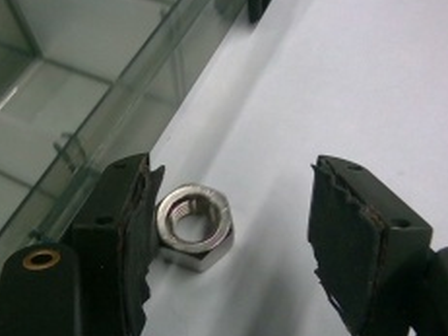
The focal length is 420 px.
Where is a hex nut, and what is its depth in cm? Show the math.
Position in the image: (192, 199)
Opposite edges: (195, 185), (195, 268)
Apparent span = 268 - 185 = 83 px
Actual span ≈ 2.3 cm
Distance = focal length · actual span / apparent span = 420 · 2.3 / 83 = 11.6 cm
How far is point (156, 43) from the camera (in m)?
0.112
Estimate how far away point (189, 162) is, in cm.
13.9
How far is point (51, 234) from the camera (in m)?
0.094
